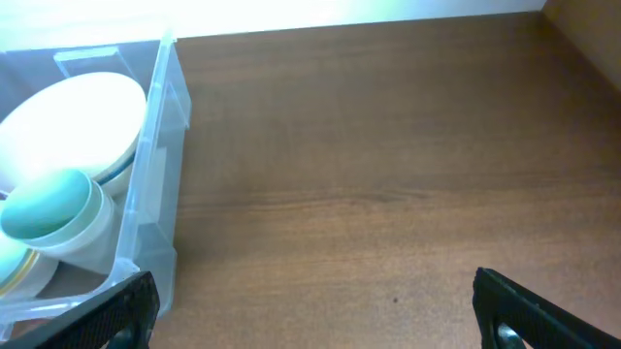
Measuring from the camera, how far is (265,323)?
332 millimetres

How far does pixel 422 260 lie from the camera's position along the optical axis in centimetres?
36.5

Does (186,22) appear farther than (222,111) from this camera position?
Yes

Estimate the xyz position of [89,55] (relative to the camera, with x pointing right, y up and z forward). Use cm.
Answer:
(-31.8, 17.2, 45.5)

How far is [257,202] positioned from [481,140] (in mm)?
341

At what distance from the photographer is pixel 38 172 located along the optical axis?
1.361 ft

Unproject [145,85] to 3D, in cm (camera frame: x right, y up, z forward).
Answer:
(-25.8, 13.9, 49.6)

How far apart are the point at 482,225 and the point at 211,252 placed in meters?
0.335

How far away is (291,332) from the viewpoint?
1.070 feet

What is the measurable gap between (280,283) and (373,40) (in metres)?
0.496

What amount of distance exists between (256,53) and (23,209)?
44.6 centimetres

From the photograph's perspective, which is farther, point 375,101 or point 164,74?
point 375,101

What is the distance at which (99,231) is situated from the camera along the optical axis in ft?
0.949

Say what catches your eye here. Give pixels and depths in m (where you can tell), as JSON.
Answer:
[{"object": "container", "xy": [159, 145]}, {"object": "cup", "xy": [53, 209], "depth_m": 0.300}]

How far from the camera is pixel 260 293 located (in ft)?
1.147

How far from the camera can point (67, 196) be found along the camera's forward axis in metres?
0.303

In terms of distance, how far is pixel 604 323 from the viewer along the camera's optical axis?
1.057 ft

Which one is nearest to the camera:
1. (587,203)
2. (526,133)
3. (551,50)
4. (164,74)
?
(164,74)
